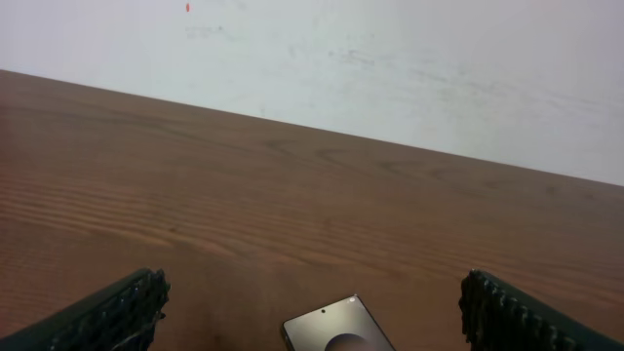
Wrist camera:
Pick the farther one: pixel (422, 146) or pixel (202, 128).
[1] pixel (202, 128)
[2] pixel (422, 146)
[2]
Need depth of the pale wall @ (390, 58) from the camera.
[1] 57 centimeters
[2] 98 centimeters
[1]
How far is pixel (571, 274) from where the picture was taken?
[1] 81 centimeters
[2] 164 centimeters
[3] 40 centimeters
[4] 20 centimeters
[3]
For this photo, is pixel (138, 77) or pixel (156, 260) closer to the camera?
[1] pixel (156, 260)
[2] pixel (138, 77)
[1]
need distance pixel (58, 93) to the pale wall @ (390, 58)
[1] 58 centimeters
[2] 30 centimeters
[1]
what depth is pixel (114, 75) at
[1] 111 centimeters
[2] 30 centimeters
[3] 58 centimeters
[3]
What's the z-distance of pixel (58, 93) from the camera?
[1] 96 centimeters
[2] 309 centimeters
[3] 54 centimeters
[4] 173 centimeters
[3]
